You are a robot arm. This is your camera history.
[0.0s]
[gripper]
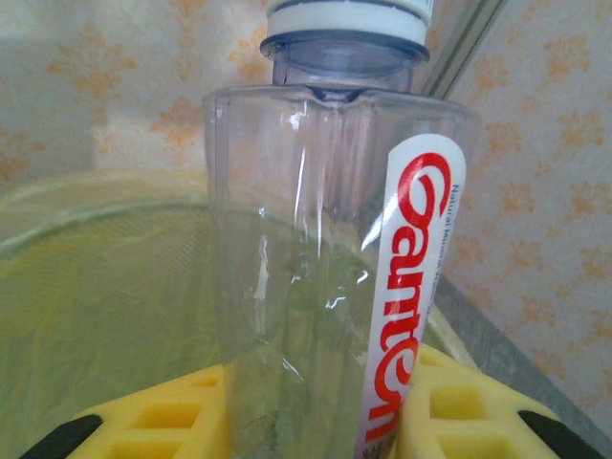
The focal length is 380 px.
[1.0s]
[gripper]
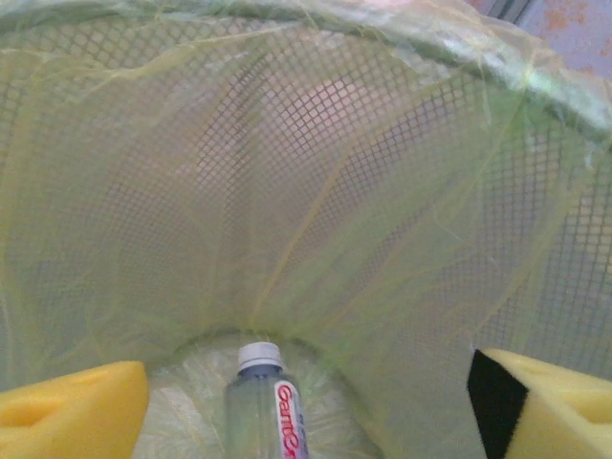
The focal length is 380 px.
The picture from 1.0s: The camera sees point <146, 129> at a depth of 0.125 metres.
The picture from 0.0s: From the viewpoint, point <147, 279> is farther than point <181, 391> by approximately 0.159 metres.
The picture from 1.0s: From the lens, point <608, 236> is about 0.117 metres away.
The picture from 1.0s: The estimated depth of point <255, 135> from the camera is 0.146 metres.
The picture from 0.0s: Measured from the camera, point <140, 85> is 0.303 metres away.
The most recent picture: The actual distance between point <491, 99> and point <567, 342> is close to 0.099 metres.
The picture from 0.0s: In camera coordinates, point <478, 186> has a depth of 0.603 metres.
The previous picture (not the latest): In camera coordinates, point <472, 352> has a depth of 0.550 metres.
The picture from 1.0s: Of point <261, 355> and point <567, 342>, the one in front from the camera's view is point <567, 342>.
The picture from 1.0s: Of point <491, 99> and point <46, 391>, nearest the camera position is point <46, 391>.
